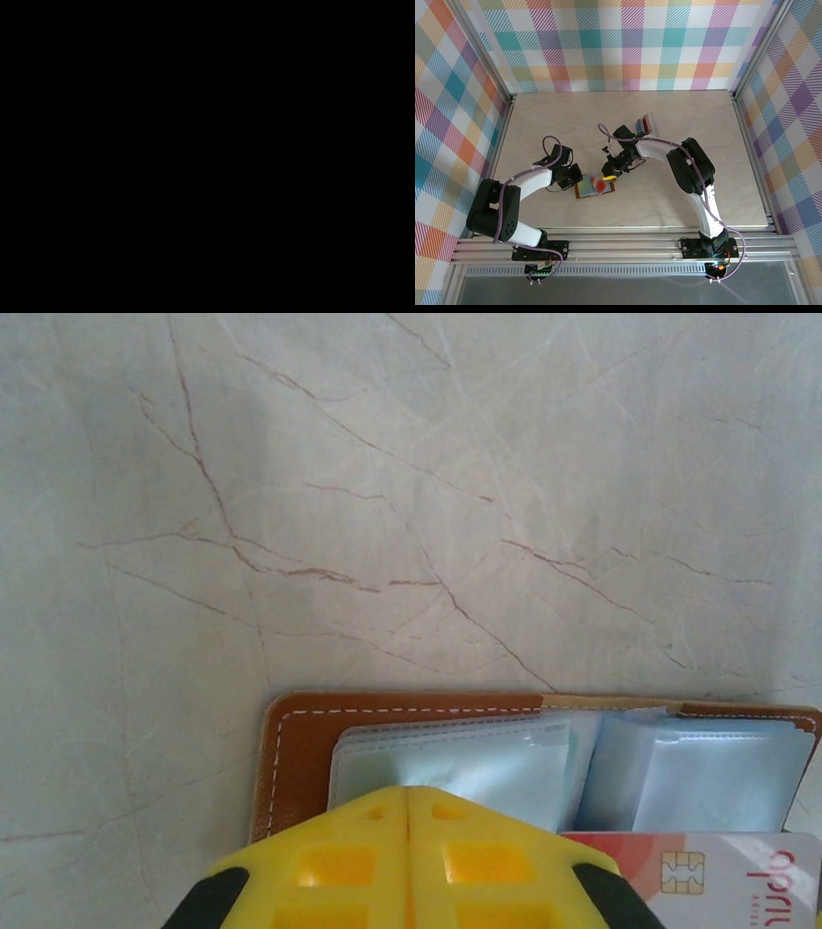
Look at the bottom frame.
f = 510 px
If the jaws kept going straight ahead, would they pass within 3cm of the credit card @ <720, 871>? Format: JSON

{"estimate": false}

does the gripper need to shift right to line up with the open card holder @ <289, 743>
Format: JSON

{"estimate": false}

